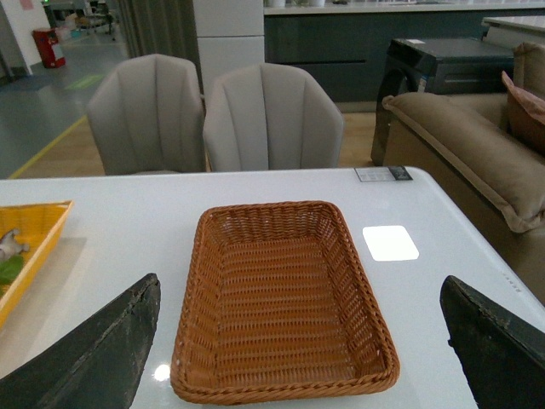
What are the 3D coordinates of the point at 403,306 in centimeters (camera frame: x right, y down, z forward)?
(19.5, 14.6, 50.3)

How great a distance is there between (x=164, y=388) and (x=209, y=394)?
0.330ft

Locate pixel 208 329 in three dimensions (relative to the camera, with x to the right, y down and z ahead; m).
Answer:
(-0.084, 0.158, 0.443)

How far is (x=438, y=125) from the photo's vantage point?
1.297 meters

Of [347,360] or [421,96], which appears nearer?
[347,360]

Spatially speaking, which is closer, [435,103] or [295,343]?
[295,343]

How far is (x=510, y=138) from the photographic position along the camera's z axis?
113.8cm

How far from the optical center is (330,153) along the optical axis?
1121 millimetres

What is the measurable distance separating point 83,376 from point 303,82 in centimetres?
116.2

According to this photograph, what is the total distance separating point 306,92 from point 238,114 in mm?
238

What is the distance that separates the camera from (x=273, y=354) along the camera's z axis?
0.427 m

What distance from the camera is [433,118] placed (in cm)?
134.0

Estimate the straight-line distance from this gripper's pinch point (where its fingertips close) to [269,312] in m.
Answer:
0.404

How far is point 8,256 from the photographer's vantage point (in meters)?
0.569

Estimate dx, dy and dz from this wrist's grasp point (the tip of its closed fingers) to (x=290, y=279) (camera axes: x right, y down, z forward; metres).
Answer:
(0.021, 0.091, 0.436)

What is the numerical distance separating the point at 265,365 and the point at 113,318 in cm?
38.1

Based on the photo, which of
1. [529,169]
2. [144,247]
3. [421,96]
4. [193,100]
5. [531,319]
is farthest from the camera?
[421,96]

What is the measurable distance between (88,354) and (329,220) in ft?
1.777

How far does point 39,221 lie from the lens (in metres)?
0.640

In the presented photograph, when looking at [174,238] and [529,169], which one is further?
[529,169]

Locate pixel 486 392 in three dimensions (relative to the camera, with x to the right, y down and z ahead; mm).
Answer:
(52, 45, 81)

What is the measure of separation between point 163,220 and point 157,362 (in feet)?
1.076

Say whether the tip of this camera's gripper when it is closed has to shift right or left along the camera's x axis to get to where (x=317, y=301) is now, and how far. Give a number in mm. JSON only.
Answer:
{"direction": "right", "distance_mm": 58}

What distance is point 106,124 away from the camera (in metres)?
1.336

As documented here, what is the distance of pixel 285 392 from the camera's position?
334 mm

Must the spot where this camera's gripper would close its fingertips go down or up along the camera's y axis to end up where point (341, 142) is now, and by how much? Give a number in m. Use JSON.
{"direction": "up", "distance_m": 0.238}

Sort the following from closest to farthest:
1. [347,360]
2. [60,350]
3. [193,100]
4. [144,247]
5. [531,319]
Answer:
[60,350], [347,360], [531,319], [144,247], [193,100]
